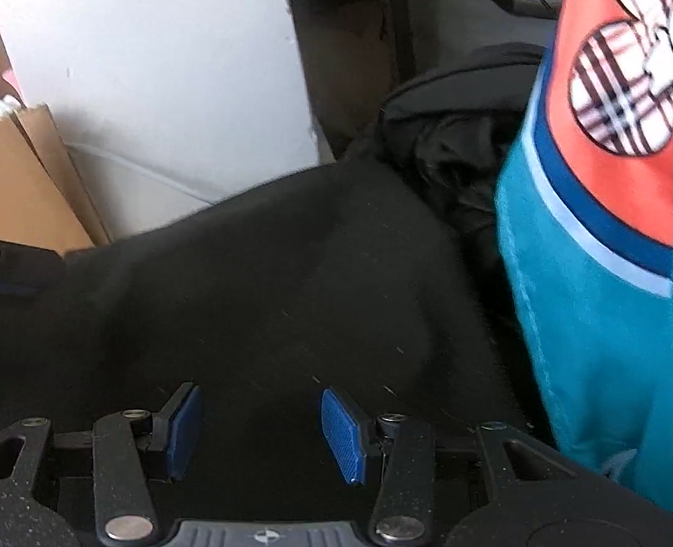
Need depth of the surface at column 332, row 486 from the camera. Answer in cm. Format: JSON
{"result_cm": 16.6}

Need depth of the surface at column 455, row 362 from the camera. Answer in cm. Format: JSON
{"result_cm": 20.3}

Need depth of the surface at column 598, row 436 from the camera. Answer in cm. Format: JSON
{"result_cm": 17.1}

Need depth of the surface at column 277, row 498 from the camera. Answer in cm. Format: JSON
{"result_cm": 16.0}

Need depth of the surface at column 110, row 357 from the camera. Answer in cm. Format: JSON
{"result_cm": 18.8}

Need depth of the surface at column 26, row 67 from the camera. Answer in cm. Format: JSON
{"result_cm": 28.7}

